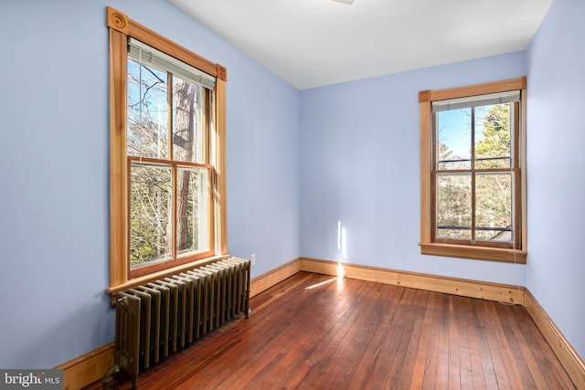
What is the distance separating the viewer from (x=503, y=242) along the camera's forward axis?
10.8 feet

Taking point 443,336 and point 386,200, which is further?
point 386,200

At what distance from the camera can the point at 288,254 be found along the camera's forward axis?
4.16 m

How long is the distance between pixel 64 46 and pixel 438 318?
371cm

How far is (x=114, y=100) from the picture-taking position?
193 centimetres

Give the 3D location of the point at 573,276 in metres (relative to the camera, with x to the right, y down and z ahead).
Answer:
(1.93, 0.56, 1.95)

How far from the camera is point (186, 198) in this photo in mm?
2664

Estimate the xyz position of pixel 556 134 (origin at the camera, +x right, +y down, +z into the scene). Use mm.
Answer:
(2123, -486, 2287)

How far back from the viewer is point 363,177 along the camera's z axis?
158 inches

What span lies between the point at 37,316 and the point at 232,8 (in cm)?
259

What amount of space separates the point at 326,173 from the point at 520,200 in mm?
2350

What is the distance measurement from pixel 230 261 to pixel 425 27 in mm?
2919

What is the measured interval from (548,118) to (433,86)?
1386 mm

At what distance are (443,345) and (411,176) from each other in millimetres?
2027

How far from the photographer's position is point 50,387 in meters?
1.61

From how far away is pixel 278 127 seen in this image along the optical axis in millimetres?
3904

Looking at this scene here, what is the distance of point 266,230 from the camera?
365cm

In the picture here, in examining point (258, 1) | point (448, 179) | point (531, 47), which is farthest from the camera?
point (448, 179)

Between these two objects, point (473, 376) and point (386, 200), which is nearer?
point (473, 376)

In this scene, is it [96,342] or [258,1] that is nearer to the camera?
[96,342]

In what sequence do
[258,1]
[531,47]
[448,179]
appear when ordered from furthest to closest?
[448,179] > [531,47] > [258,1]

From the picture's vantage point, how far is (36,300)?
1593 mm

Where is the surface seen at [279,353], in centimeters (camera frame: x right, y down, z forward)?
(-10, 123, 220)
